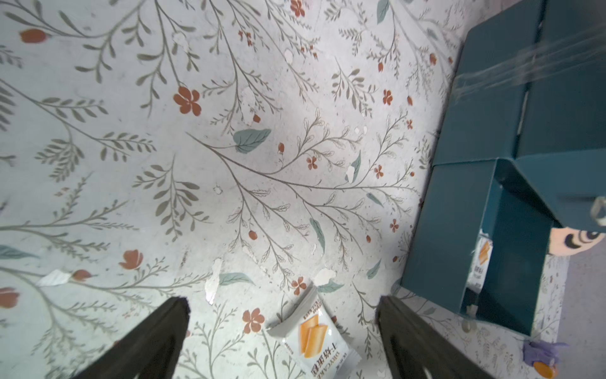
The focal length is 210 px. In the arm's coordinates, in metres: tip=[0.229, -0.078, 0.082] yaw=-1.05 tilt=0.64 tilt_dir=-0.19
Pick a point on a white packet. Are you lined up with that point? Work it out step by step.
White packet: at (308, 334)
Going straight down, the gripper lands at: (244, 258)
Offset right in the image ≈ 0.048 m
Offset up in the image ≈ -0.061 m
Image right, in the arm's axes = (cos(yaw), sin(yaw)) = (cos(-1.05), sin(-1.05)) = (0.498, -0.867)
Image up, in the arm's axes = (-sin(yaw), cos(yaw)) = (0.867, 0.498)
Move = offset right × image right + offset up × image up = 0.048 × (0.498, -0.867) + (-0.061) × (0.867, 0.498) = (-0.029, -0.072) m
Goal = tip + move = (0.229, -0.078) + (-0.029, -0.072) = (0.200, -0.150) m
Distance to move = √((-0.029)² + (-0.072)²) = 0.078 m
Lined up (within 0.02 m)? 0.078 ≥ 0.02, so no
